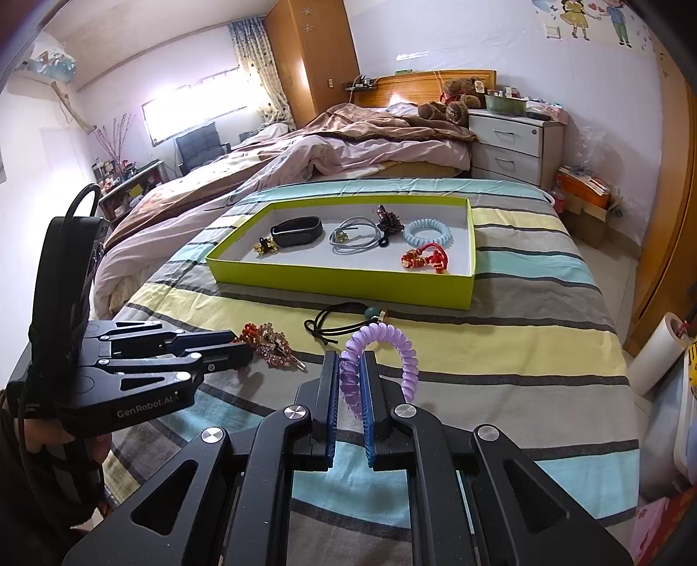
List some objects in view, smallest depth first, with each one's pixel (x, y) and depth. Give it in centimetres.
1. green shallow box: [378, 274], 19.9 cm
2. black cord hair tie: [372, 314], 20.1 cm
3. red hair tie: [413, 258], 24.8 cm
4. light blue spiral hair tie: [444, 240], 26.0 cm
5. black wristband: [304, 230], 30.5 cm
6. gray nightstand: [524, 149], 85.0 cm
7. brown teddy bear: [464, 90], 105.8 cm

